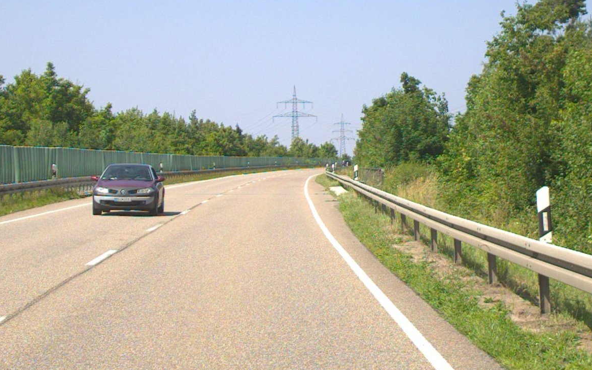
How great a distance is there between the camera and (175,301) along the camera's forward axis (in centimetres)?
1825

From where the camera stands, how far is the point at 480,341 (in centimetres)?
1438

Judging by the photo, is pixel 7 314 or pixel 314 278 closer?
pixel 7 314

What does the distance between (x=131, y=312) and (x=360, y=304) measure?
248 centimetres

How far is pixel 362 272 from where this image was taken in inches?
902

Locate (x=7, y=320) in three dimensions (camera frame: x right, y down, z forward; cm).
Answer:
(-267, 124, 1604)

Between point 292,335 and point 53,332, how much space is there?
2.08m

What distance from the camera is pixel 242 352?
1351 cm

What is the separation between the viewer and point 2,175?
50834 millimetres

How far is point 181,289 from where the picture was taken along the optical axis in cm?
1974

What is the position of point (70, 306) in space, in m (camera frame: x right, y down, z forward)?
(-2.24, 1.20, 17.27)

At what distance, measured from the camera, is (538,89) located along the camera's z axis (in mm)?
47409

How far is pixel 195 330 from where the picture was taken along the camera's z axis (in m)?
15.1

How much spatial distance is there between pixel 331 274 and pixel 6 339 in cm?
854

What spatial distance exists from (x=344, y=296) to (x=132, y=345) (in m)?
5.44

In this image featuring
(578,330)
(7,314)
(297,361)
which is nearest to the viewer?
(297,361)

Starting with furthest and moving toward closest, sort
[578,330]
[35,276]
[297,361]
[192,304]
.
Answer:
[35,276], [192,304], [578,330], [297,361]

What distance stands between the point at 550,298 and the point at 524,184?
986 inches

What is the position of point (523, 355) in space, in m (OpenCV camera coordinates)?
(1.71, 1.28, 13.11)

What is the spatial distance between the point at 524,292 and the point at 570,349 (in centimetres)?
625

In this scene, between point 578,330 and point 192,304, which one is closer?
point 578,330

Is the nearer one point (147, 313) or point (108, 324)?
point (108, 324)

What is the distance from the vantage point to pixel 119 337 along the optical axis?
14.5 metres
